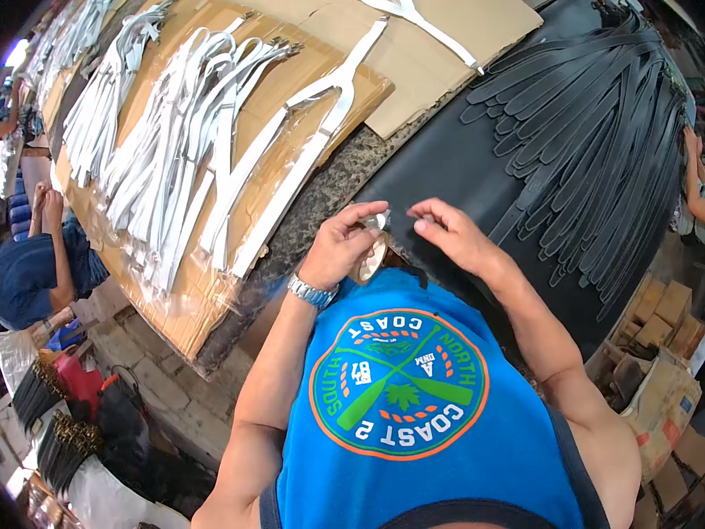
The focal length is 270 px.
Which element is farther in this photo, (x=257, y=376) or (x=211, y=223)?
(x=211, y=223)

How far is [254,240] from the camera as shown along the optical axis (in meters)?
0.481

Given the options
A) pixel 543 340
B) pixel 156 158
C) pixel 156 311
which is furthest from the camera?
pixel 156 311

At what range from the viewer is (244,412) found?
297 mm

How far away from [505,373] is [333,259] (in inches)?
9.29

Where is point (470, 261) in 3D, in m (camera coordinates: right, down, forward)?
(0.148, -0.004, 0.317)

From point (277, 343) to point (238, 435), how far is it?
0.137 m

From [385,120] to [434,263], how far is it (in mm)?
291

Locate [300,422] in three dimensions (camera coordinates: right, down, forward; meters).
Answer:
(-0.050, 0.145, 0.216)

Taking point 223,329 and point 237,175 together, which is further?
point 223,329

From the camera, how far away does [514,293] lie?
301mm

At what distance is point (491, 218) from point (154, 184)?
0.707 metres

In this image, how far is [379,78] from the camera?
40.5 cm

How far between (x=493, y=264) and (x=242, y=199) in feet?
1.438

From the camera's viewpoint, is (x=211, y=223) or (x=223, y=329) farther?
(x=223, y=329)

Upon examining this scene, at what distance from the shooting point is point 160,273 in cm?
51.3

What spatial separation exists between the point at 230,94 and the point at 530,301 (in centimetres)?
61.1

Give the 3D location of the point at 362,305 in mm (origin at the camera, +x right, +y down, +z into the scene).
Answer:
(13, 55, 361)

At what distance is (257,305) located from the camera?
0.565 metres

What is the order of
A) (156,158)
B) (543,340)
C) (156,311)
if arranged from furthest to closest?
(156,311) > (156,158) > (543,340)

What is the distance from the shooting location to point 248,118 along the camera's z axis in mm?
436

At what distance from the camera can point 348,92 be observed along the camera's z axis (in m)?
0.407

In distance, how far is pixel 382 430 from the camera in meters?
0.193
